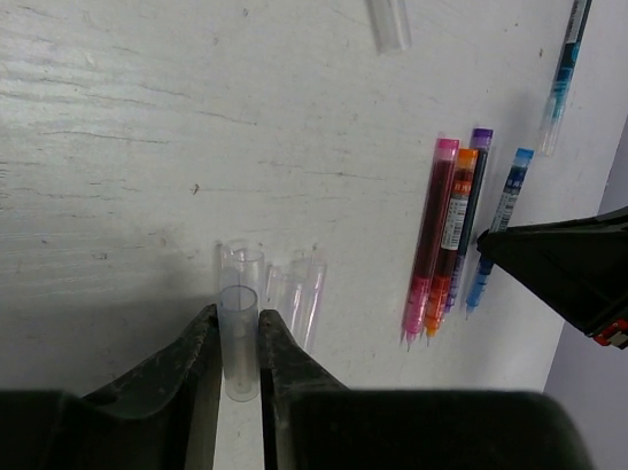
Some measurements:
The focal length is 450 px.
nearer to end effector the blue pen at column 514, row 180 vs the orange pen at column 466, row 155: the orange pen
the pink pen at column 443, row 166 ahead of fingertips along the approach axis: 0.110 meters
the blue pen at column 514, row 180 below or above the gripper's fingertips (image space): above
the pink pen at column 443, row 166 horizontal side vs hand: right
